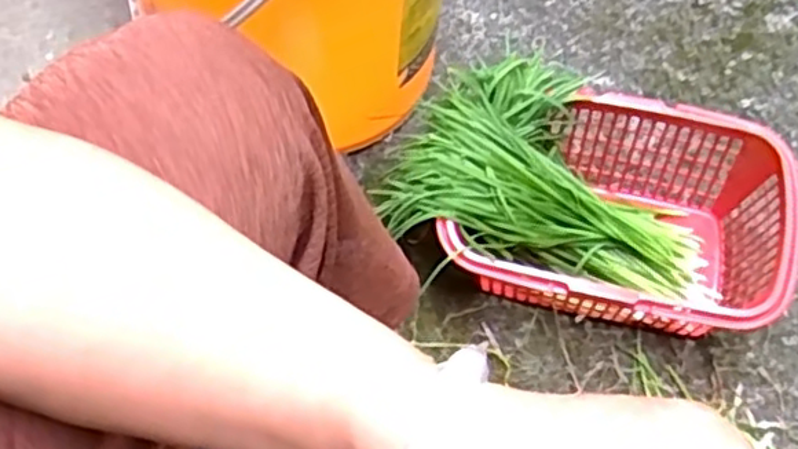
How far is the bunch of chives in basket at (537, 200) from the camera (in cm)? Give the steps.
Edges: (371, 189), (705, 264)
Real span ≈ 30.4 cm
Apparent span = √((705 - 371)² + (264 - 189)²) = 342 px
Focal length ≈ 830 px
Distance = focal length × real span / apparent span = 830 × 30.4 / 342 = 73.8 cm
